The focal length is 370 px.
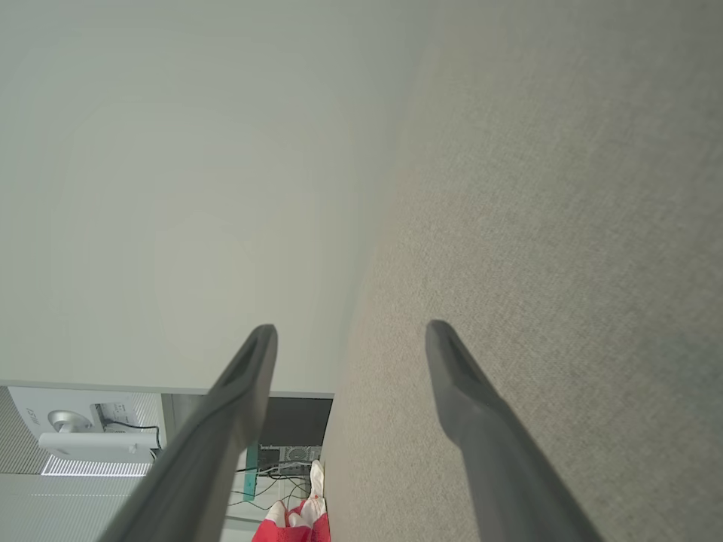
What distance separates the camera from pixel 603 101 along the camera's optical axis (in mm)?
142

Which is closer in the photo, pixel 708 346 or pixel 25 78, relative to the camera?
pixel 708 346

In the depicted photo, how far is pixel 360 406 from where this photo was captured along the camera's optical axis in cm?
38.1

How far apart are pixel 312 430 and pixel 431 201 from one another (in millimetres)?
1567

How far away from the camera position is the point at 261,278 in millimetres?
805

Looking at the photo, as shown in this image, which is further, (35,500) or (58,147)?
(35,500)

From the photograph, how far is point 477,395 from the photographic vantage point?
0.076 metres

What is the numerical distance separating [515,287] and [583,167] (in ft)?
0.183

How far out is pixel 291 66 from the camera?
61.3 centimetres

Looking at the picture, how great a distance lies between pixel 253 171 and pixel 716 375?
69.0cm

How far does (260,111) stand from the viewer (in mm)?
639

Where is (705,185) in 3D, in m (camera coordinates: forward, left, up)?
(0.106, -0.096, 0.024)

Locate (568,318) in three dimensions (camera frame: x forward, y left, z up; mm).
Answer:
(143, -79, -18)

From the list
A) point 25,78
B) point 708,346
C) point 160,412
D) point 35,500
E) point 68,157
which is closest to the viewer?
point 708,346

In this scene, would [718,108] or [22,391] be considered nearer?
[718,108]

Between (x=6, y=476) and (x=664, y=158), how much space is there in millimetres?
3026

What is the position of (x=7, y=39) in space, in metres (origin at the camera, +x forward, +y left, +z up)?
(0.520, 0.509, 0.336)

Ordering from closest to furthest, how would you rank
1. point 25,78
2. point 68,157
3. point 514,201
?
point 514,201 → point 25,78 → point 68,157

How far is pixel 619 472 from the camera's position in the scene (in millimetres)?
114

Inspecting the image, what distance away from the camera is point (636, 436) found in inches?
4.38

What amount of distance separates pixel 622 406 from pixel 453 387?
76mm

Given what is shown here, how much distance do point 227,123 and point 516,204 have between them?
1.933 ft

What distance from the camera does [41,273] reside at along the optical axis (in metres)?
0.696
